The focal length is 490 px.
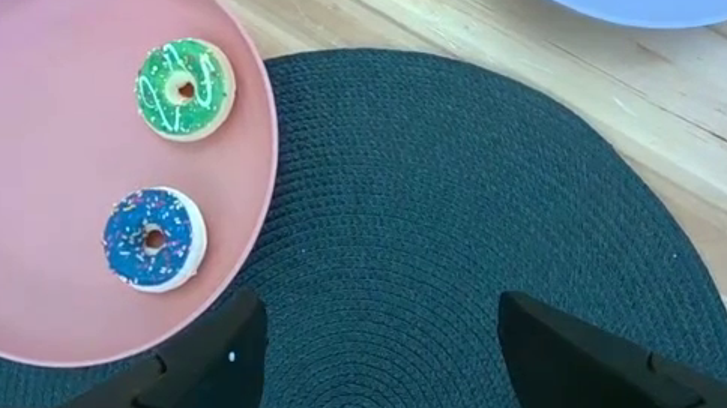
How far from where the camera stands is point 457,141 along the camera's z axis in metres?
0.250

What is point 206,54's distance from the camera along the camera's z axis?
0.229m

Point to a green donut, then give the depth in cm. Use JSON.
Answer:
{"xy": [185, 89], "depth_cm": 22.9}

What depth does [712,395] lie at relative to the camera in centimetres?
6.3

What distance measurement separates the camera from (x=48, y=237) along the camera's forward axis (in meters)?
0.238

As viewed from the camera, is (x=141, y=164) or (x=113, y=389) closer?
(x=113, y=389)

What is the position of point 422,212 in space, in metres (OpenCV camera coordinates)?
(0.029, 0.004, 0.247)

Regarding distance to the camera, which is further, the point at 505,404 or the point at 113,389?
the point at 505,404

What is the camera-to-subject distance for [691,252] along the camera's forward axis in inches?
9.55

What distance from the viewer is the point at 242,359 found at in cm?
8.3

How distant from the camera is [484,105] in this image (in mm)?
252

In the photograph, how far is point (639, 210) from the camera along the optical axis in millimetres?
245

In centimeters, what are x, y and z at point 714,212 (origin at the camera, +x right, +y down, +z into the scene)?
(17.2, 0.4, 24.7)

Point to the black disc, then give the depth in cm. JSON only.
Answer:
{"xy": [458, 284], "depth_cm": 24.3}

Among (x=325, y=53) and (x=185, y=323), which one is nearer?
(x=185, y=323)

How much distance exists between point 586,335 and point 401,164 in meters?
0.172

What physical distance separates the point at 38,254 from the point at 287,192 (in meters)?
0.131

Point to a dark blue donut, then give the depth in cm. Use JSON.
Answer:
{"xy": [153, 236], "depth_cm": 22.8}

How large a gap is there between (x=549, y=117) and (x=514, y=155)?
0.084 feet

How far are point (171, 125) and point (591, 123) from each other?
0.677ft
